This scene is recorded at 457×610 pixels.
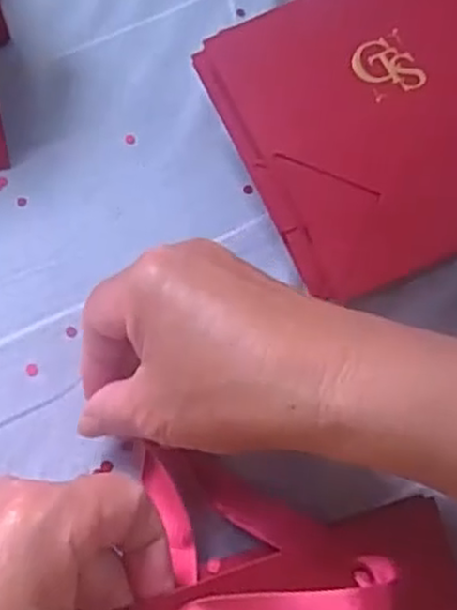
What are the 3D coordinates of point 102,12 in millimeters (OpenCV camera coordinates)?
(-75, -175, 417)

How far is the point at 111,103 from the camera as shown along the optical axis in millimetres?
387

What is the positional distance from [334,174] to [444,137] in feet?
0.17

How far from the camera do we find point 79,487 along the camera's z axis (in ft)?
0.78

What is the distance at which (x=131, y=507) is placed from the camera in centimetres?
24.8

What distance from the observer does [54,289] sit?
0.34 metres

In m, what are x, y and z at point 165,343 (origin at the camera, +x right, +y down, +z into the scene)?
(-0.022, 0.013, 0.247)

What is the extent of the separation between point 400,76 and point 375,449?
0.589 feet

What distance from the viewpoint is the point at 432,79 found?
1.063ft

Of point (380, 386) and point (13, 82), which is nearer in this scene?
point (380, 386)

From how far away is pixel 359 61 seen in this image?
12.84 inches

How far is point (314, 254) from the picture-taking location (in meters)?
0.31

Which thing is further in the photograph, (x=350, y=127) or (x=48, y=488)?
(x=350, y=127)

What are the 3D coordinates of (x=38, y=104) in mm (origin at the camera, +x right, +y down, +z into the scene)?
(-104, -110, 383)

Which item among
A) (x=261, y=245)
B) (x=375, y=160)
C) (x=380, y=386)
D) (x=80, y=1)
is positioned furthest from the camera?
(x=80, y=1)

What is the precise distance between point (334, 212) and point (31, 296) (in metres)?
0.15

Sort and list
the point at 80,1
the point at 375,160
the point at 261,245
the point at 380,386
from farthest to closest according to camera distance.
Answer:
the point at 80,1 → the point at 261,245 → the point at 375,160 → the point at 380,386

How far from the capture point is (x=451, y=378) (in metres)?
0.22

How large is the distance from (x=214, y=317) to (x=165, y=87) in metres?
0.20

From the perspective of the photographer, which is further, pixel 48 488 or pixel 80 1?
pixel 80 1

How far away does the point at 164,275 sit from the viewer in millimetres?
251

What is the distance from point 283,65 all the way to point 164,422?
0.564 feet

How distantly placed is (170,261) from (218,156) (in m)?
0.14
